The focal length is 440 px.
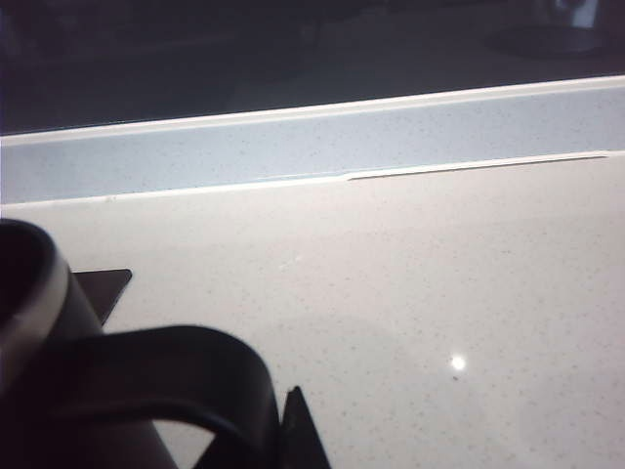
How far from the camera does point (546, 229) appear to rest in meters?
0.270

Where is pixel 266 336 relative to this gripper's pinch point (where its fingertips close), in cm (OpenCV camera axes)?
(-1.6, 1.3, 12.1)

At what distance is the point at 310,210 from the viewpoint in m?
0.318

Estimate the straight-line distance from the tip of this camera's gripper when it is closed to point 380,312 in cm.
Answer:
13.4

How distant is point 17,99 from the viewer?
34.3 centimetres

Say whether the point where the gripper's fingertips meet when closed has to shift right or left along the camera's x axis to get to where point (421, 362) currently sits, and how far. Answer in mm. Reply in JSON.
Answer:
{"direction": "right", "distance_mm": 54}

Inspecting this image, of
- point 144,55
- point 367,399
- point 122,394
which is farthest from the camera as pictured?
point 144,55

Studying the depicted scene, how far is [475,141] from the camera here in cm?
33.6

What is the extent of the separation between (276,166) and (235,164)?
1.26 inches

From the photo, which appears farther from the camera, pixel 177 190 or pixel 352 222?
pixel 177 190

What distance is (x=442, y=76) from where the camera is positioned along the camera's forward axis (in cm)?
33.1

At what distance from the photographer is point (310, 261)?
0.266 metres

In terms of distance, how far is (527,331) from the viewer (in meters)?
0.203

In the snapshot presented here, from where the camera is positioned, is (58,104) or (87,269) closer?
(87,269)

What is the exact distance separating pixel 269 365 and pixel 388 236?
0.385ft

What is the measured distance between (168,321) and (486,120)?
258mm

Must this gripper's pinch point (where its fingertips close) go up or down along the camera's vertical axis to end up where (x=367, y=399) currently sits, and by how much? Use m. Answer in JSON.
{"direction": "down", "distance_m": 0.030}

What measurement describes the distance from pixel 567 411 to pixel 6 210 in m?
0.410

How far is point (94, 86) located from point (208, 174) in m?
0.105

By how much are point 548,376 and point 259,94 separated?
26.6cm

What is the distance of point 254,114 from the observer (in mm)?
340

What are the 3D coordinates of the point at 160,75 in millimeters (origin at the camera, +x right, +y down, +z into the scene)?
(-117, -117, 332)

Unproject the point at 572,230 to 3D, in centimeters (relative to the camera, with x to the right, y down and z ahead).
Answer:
(15.2, -0.2, 26.6)

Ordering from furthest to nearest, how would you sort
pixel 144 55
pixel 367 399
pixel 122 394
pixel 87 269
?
pixel 144 55 > pixel 87 269 > pixel 367 399 > pixel 122 394

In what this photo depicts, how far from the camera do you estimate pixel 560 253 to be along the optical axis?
0.249 metres

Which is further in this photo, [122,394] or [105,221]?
[105,221]

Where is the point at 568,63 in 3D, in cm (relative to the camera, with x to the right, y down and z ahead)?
(18.3, -12.3, 32.5)
